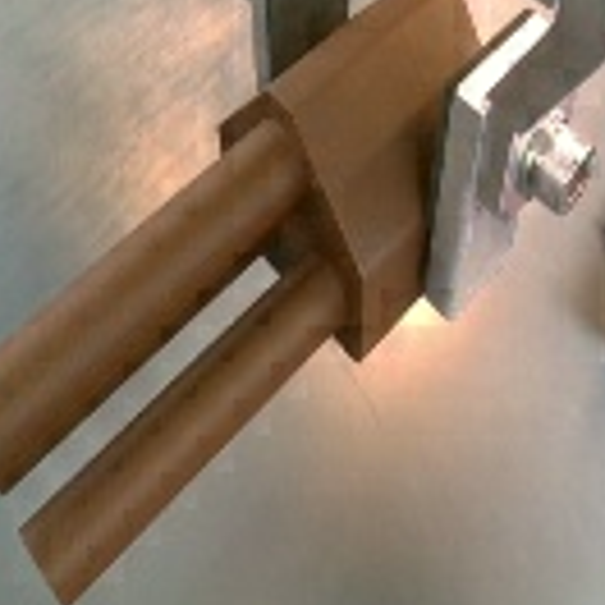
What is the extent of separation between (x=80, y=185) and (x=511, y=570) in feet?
0.516

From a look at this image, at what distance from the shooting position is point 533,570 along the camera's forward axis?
194 millimetres

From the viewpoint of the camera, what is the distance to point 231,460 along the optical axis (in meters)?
0.214

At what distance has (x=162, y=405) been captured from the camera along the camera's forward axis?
121 mm

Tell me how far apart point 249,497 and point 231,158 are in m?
0.104

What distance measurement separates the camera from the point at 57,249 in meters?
0.226

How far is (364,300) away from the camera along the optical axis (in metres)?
0.129

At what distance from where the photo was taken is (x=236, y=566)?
0.651 feet

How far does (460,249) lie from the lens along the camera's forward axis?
0.414ft

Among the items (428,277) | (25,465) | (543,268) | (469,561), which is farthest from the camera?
(543,268)

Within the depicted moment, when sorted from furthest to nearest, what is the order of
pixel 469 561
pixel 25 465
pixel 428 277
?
pixel 469 561, pixel 428 277, pixel 25 465

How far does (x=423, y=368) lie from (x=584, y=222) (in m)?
0.078

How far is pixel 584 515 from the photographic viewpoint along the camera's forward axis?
20.1 centimetres

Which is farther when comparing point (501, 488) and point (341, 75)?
point (501, 488)

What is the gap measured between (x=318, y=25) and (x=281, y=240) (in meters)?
0.036

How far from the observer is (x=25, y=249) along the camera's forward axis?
8.72 inches

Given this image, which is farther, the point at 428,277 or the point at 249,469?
the point at 249,469

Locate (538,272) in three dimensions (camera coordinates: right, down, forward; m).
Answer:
(0.081, -0.008, 0.245)

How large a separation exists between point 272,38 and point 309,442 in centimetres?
10.1

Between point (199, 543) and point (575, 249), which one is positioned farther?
point (575, 249)

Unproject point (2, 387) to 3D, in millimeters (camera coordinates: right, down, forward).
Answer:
(-43, 9, 104)

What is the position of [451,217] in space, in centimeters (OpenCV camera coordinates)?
(2.6, -1.1, 12.4)

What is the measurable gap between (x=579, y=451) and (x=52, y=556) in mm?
158
